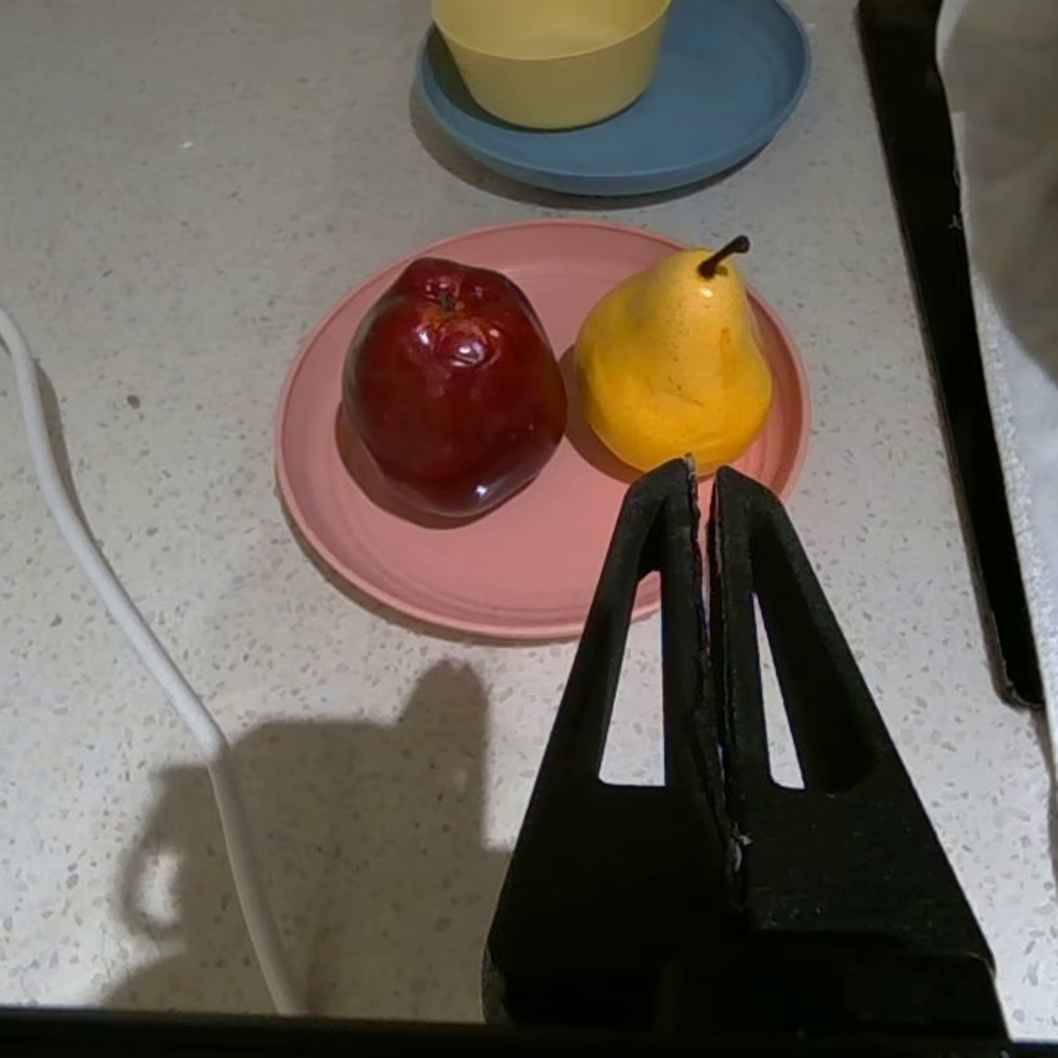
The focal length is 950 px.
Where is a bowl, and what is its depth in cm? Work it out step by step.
Location: (578, 90)
Edges: (456, 64), (654, 64)
Size in pixels = 654 - 456 = 198 px
Physical size ≈ 9.3 cm
Depth = focal length × physical size / size in pixels = 950 × 9.3 / 198 = 44.6 cm
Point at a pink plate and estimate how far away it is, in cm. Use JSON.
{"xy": [494, 575], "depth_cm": 33.5}
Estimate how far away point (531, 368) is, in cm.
31.1
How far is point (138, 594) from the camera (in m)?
0.338
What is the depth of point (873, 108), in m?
0.473
